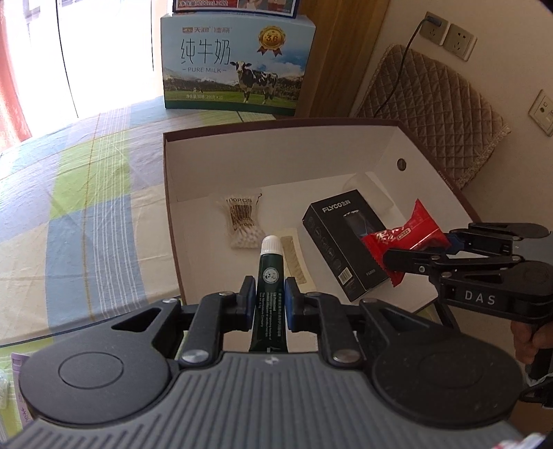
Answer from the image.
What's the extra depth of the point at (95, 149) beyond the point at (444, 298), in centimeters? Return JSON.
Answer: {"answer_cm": 26}
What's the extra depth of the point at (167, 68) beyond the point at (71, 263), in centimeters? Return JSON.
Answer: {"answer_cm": 14}
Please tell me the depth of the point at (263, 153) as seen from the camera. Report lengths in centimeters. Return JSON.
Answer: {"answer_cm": 32}
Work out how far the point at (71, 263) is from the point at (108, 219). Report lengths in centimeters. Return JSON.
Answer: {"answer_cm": 8}
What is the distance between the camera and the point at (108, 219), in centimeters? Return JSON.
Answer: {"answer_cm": 31}
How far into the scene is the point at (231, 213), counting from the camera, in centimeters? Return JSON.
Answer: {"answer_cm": 31}
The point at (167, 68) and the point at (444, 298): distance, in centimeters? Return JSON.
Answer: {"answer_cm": 53}
